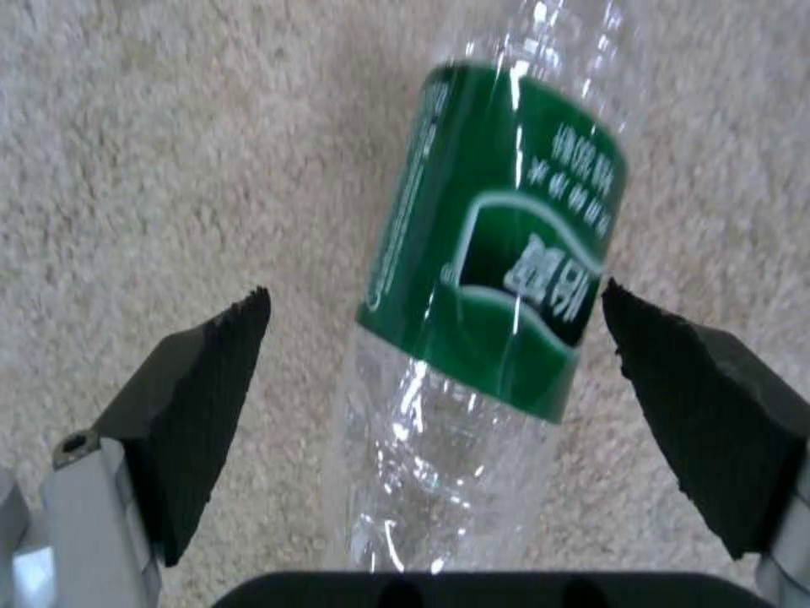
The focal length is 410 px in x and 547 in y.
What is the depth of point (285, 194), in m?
0.147
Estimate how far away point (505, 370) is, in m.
0.092
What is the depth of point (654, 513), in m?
0.139
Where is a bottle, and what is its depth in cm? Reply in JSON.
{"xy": [473, 313], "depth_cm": 9.1}
